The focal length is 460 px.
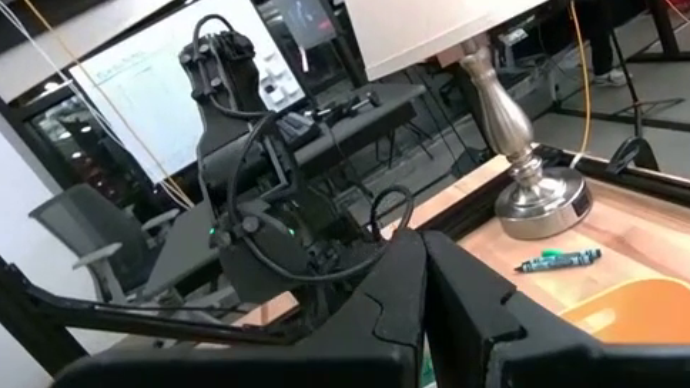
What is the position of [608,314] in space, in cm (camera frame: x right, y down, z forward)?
(20.6, 9.5, 34.9)

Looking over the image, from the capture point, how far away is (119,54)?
3081 millimetres

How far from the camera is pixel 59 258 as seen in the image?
3128mm

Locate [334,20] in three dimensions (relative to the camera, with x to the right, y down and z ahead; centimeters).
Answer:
(-2.3, -39.6, 104.0)

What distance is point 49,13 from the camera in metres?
3.06

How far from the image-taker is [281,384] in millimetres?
36

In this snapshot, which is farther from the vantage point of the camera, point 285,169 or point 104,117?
point 104,117

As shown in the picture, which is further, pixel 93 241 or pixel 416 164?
pixel 416 164

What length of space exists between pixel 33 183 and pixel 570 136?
136.73 inches

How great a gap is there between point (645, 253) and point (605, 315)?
0.16 m

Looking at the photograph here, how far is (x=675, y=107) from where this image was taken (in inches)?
90.40

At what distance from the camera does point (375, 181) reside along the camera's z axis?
140.61 inches

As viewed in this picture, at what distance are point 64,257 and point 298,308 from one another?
2.99 metres

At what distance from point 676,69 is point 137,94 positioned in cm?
347.2

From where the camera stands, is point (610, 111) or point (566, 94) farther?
point (566, 94)

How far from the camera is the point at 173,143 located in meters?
3.24

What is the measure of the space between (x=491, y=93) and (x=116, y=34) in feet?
10.66

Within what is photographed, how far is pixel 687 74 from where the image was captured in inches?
99.29

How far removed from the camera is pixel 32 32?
308.5 centimetres

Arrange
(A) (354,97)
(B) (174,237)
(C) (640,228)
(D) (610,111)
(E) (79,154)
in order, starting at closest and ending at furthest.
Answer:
(C) (640,228)
(A) (354,97)
(B) (174,237)
(D) (610,111)
(E) (79,154)

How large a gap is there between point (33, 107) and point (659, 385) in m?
3.94

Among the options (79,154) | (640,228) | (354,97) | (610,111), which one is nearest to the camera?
(640,228)

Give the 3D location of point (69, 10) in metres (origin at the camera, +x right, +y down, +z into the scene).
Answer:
(-1.783, -1.193, 3.079)
